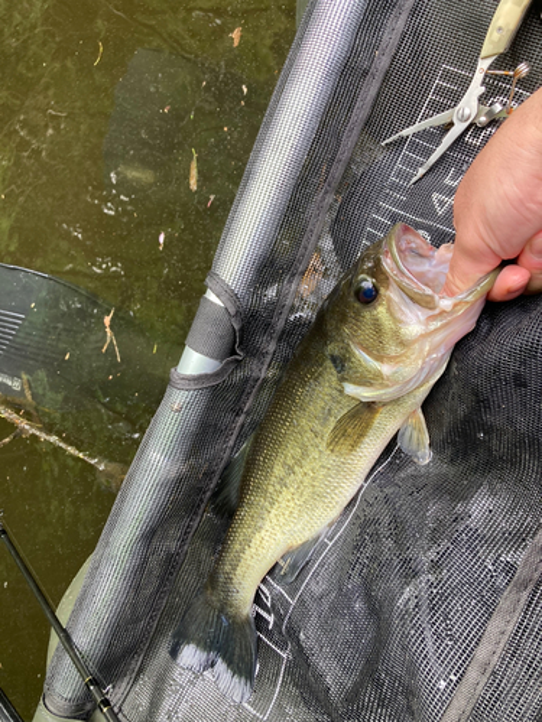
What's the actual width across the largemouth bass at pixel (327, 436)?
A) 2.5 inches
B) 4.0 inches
B) 4.0 inches
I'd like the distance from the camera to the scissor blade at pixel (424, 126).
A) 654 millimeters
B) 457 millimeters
B) 457 millimeters
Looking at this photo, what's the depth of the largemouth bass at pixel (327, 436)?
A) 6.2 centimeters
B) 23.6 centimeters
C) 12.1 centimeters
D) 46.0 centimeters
D) 46.0 centimeters
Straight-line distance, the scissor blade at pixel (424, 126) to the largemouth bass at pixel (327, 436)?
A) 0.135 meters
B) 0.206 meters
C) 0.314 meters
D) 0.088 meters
B) 0.206 meters
